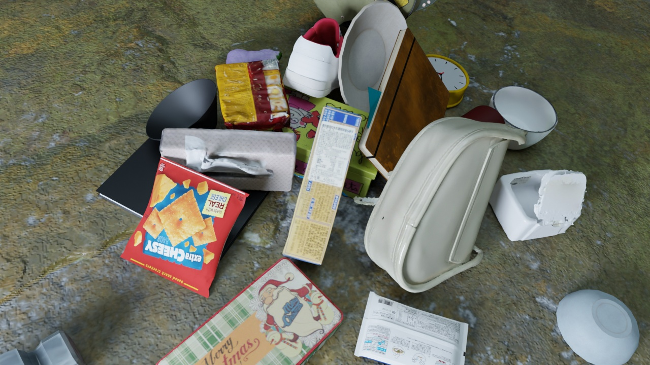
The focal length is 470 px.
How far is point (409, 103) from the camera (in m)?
0.706
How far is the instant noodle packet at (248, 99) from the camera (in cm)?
68.8
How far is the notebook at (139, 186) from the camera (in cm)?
68.5
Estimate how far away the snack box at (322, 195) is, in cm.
63.2
